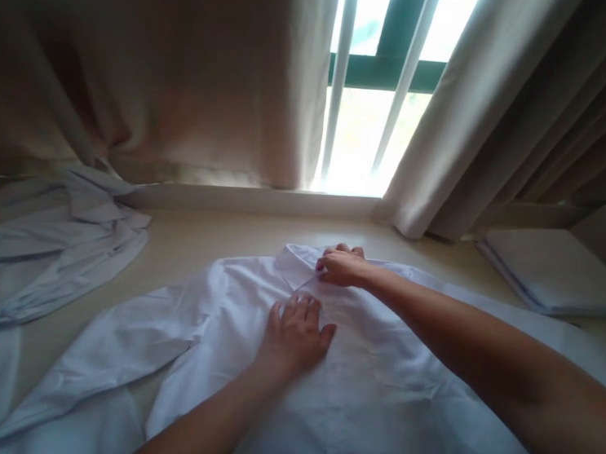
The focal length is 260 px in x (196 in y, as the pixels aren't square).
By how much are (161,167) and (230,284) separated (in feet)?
1.385

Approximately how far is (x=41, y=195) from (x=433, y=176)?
84.5cm

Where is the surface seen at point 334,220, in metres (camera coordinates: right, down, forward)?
(0.106, -0.027, 0.854)

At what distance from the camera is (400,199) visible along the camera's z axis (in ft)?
1.994

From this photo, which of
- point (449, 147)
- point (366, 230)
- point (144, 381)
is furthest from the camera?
point (366, 230)

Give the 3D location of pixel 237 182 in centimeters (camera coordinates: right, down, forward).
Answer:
(-17.2, -15.2, 69.9)

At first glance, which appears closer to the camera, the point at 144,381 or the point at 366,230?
the point at 144,381

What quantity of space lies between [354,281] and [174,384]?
0.984 feet

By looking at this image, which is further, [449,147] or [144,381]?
[449,147]

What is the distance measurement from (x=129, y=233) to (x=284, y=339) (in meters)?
0.466

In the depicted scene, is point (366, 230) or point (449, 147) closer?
point (449, 147)

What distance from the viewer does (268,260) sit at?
1.773 ft

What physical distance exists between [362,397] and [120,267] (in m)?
0.514

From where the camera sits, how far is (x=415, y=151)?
530mm

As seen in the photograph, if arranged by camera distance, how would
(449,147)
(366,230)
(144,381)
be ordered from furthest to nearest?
(366,230), (449,147), (144,381)

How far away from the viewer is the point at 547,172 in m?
0.568

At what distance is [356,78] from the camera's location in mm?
544

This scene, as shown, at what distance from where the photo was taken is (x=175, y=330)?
397mm

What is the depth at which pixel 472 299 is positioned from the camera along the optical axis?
489 millimetres

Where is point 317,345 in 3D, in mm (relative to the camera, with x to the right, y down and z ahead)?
(21, 231, 363)

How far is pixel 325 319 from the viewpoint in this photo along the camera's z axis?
431 millimetres

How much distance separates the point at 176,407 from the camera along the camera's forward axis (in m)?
0.305

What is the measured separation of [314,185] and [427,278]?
1.397 feet
